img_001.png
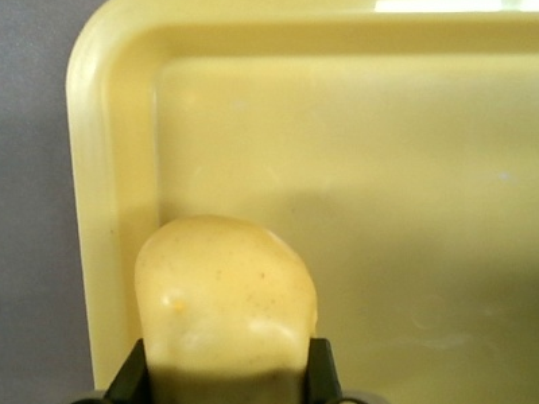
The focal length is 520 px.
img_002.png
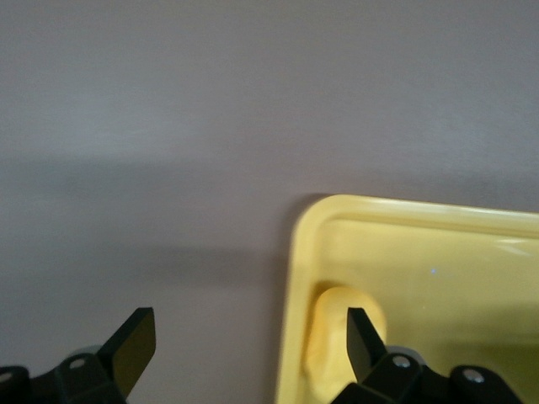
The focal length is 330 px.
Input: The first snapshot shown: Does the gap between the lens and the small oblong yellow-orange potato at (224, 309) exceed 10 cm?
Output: yes
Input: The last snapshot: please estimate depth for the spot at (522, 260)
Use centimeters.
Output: 27.7
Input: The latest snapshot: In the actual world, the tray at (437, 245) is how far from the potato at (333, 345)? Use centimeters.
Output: 12.4
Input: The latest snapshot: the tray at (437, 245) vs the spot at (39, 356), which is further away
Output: spot at (39, 356)
